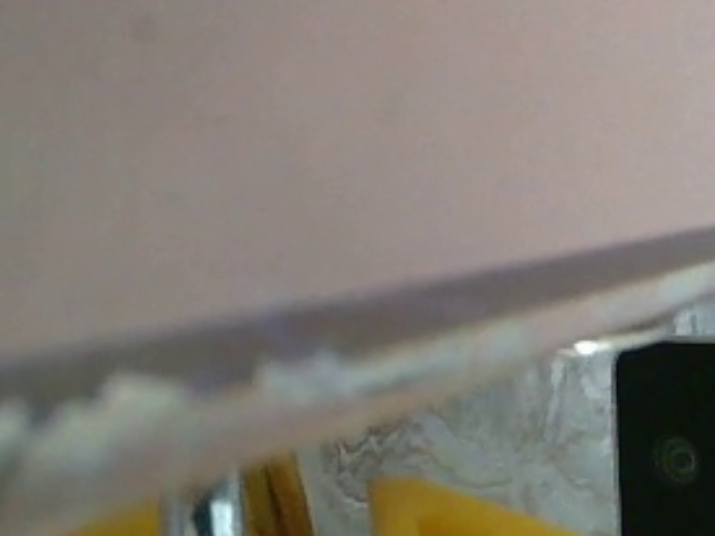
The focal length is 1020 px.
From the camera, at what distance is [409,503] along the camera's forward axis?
0.274 feet

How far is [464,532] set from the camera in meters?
0.08

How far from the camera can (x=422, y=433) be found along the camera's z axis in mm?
191

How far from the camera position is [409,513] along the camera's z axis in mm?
82
